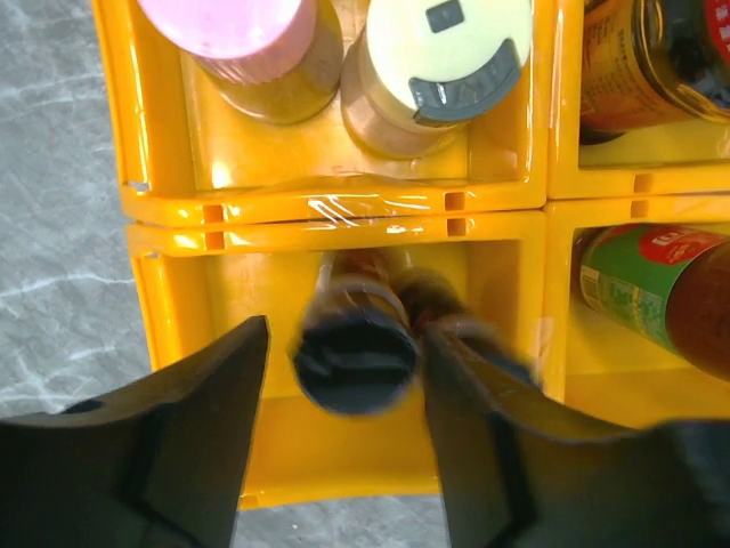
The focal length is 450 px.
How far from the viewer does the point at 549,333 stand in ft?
0.575

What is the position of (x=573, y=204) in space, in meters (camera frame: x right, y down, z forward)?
(0.078, -0.027, 0.165)

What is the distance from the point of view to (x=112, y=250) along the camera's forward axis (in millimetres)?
241

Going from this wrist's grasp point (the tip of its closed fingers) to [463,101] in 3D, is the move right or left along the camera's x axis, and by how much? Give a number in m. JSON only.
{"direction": "right", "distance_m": 0.034}

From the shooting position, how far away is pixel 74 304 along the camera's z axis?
24.7cm

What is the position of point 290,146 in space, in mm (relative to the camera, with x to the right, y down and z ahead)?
(-38, -67, 231)

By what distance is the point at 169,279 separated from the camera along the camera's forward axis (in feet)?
0.663

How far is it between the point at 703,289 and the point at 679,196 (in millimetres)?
36

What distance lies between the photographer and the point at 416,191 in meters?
0.162

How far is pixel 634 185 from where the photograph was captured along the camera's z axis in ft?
0.537

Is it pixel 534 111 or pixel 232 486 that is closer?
pixel 232 486

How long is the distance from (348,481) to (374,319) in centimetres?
9.1

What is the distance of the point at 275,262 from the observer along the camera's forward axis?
243mm

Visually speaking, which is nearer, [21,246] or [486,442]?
[486,442]

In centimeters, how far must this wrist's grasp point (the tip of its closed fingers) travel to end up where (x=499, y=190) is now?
7.6

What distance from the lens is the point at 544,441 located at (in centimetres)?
5.1

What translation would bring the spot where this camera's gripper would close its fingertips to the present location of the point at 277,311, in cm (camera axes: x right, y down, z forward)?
(-4.2, 0.1, 10.0)

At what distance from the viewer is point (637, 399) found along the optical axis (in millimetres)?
237

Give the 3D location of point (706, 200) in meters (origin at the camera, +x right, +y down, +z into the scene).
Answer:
(0.129, -0.029, 0.167)

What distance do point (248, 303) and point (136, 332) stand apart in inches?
2.66

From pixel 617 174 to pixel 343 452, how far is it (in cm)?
16.3

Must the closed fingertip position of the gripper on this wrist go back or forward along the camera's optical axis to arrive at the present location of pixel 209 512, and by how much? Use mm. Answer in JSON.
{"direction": "back", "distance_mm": 54}

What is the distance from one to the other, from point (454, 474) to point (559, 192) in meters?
0.112

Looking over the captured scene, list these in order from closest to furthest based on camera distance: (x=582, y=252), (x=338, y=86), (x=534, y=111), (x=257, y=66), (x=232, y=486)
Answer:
(x=232, y=486), (x=257, y=66), (x=534, y=111), (x=338, y=86), (x=582, y=252)

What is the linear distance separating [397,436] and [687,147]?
8.40 inches

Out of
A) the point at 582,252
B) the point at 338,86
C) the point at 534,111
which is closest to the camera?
the point at 534,111

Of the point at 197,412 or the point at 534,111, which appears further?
the point at 534,111
